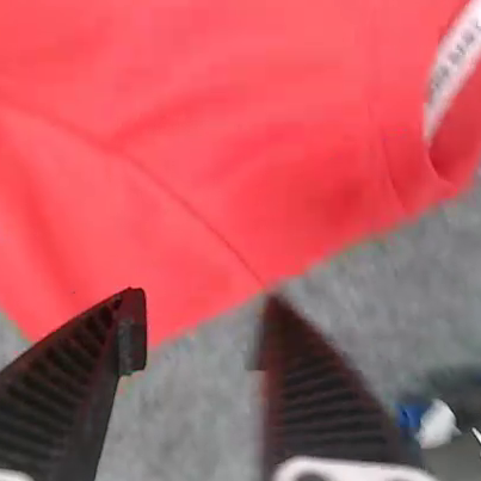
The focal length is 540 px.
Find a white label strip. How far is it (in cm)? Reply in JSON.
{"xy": [463, 44], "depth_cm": 17.9}
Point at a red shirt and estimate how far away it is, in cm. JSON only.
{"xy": [184, 110], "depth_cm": 19.4}
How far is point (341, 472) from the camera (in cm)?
7.6
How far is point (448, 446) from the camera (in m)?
0.204
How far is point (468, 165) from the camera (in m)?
0.192
